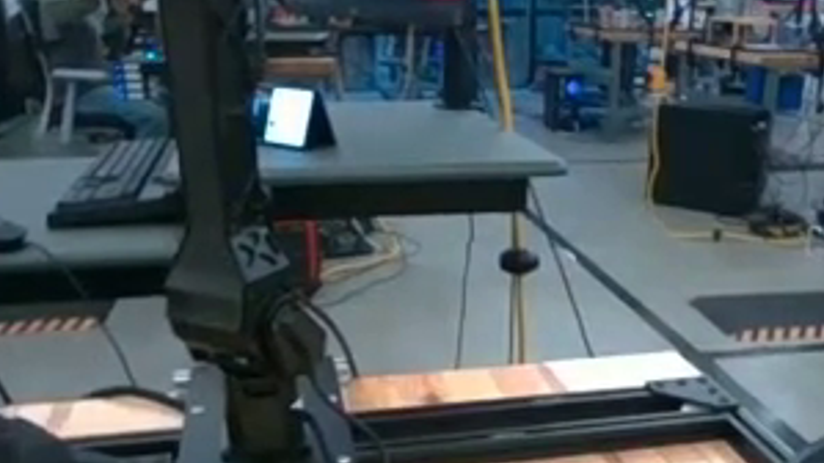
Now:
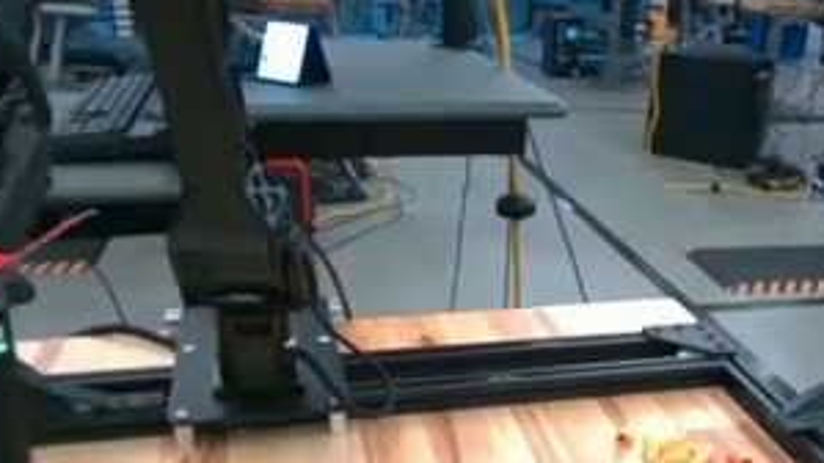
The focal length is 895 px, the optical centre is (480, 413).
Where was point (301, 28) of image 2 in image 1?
[306, 94]
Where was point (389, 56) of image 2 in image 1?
[393, 118]
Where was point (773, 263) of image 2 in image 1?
[776, 309]
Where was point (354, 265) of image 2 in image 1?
[358, 321]
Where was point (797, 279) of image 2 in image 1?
[801, 325]
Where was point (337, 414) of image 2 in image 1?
out of view
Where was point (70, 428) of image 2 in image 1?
out of view
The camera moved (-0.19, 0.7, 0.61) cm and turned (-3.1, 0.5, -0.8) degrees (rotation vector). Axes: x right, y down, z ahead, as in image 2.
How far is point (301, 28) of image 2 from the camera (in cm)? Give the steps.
In image 1: (306, 94)
Lens distortion: small
With the camera's turn undone = (306, 94) rotated by (3.1, -0.5, 0.8) degrees = (299, 35)
Disparity in y = 35 - 28 = 7 px, too small to triangulate
Depth by eye ≈ 102.9 cm
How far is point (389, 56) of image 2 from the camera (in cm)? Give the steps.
In image 1: (393, 118)
Lens distortion: small
With the camera's turn undone = (393, 118) rotated by (3.1, -0.5, 0.8) degrees = (388, 62)
Disparity in y = 62 - 56 = 6 px, too small to triangulate
Depth by eye ≈ 126.9 cm
